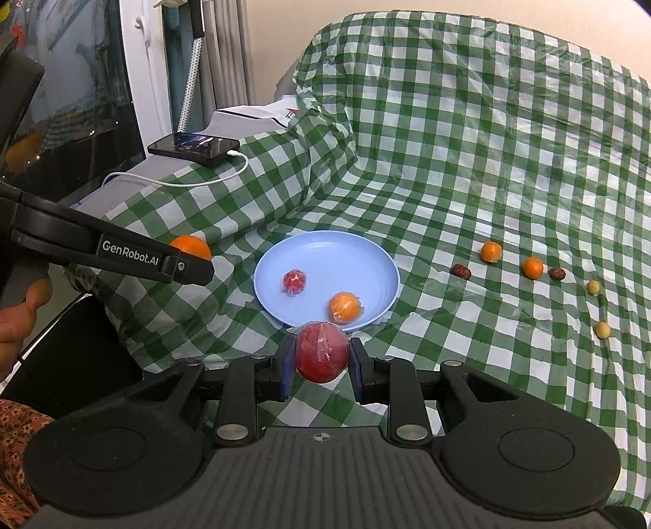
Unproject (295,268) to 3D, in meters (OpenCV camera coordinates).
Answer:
(-0.042, -0.004, 0.448)

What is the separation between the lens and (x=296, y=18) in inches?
29.52

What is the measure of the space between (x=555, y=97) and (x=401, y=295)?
0.563 m

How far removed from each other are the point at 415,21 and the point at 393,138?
31.0cm

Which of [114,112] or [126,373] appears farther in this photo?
[114,112]

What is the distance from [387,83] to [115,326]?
69.9 cm

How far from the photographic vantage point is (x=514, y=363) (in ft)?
1.030

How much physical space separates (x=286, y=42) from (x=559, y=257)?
40.37 inches

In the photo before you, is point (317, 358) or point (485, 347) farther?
point (485, 347)

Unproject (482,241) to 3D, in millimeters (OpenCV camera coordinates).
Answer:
(289, -54, 501)

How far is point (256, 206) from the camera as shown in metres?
0.459

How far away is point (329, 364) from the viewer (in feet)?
0.410

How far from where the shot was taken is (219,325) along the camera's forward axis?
35.6cm

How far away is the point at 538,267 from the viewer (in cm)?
41.2

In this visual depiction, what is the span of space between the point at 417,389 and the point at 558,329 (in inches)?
16.42

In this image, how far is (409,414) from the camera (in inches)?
2.51

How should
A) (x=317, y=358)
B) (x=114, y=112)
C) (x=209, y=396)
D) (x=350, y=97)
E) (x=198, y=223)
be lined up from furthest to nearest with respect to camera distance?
(x=114, y=112) → (x=350, y=97) → (x=198, y=223) → (x=317, y=358) → (x=209, y=396)

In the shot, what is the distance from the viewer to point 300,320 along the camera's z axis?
0.380m

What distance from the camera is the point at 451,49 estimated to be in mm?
495

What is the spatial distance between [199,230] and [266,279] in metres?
0.116

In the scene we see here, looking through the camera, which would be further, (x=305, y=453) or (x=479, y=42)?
(x=479, y=42)

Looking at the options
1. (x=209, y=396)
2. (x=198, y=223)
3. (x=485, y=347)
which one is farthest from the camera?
(x=198, y=223)

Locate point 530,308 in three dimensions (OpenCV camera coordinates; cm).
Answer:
(31.2, 5.6, 38.0)
